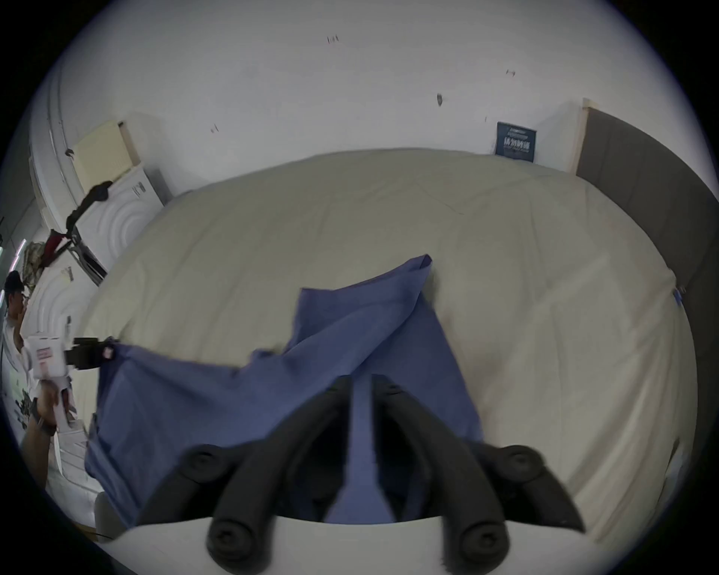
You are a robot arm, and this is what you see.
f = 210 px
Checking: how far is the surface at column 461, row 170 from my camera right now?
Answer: 0.434 meters
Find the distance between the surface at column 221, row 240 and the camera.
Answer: 0.372 meters
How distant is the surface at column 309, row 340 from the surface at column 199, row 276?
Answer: 0.275 meters
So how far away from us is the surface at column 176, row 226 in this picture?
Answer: 0.516 meters
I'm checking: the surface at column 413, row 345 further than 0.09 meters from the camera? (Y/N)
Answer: Y
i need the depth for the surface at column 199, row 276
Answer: 0.309 meters
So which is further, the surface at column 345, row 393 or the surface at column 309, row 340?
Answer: The surface at column 309, row 340
